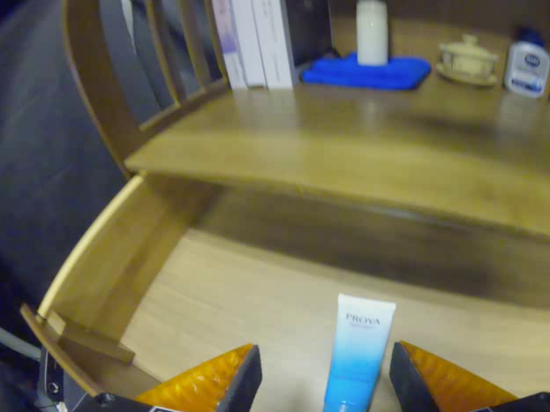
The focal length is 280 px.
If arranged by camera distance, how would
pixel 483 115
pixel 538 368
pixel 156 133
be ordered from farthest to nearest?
pixel 156 133 > pixel 483 115 > pixel 538 368

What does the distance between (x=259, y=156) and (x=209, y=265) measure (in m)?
0.146

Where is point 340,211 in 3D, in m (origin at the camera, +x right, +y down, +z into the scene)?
(0.072, 0.006, 0.311)

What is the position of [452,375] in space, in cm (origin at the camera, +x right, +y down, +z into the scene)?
(7.1, 8.1, 8.1)

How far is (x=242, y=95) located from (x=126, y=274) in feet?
0.896

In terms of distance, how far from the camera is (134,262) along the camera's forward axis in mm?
257

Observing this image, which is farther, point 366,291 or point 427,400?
point 366,291

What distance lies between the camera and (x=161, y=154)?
252 mm

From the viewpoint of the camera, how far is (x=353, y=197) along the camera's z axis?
157mm

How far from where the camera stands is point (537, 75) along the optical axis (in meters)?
0.220

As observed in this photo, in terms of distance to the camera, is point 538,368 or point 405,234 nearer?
point 538,368

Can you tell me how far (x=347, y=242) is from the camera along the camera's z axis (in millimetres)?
277

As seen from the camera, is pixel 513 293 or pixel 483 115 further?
pixel 483 115

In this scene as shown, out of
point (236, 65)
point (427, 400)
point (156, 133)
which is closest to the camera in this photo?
point (427, 400)

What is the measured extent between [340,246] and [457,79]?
0.295m

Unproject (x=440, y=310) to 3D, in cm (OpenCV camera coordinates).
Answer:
(13.9, 10.1, 19.8)

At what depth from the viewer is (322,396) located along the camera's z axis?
0.551 ft

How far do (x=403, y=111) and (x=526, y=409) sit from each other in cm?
26.2

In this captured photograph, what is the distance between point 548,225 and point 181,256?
0.328 meters

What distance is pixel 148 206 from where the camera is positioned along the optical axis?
0.269 meters

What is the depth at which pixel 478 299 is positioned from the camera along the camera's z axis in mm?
192

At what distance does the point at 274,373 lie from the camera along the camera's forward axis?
0.621 feet

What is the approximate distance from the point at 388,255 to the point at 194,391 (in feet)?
0.735
